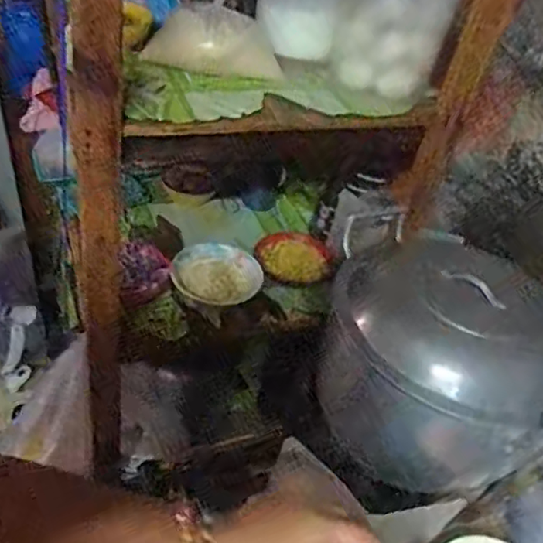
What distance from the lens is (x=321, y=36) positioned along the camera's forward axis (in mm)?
801

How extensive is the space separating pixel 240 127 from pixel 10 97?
962mm

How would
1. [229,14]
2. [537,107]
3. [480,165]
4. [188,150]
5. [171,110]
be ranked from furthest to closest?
[188,150], [480,165], [537,107], [229,14], [171,110]

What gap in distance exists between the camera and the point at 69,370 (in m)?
0.83

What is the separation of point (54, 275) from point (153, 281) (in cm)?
60.2

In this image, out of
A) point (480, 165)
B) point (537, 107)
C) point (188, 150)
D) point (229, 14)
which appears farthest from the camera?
point (188, 150)

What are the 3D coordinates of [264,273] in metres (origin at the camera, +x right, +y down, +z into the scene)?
(-0.015, 0.003, 0.980)

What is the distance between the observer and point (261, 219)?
121.4 cm

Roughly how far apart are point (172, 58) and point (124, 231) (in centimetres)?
44.5

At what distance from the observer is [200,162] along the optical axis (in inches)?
43.33

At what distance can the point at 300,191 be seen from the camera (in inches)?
46.92

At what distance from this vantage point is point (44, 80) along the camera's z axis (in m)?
1.30

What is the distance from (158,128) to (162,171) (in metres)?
0.49

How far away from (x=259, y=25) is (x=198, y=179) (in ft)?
1.41

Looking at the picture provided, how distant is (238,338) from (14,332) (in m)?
0.75

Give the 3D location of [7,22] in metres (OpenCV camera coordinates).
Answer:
(-0.588, -0.553, 1.207)

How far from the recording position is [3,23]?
1.22 meters

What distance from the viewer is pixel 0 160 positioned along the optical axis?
56.69 inches

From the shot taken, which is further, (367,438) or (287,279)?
(287,279)

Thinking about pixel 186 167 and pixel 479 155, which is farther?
pixel 186 167

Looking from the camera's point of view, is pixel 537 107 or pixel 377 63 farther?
pixel 537 107

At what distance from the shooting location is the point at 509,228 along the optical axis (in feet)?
2.82

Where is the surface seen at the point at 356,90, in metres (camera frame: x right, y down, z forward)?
(0.107, -0.235, 0.747)
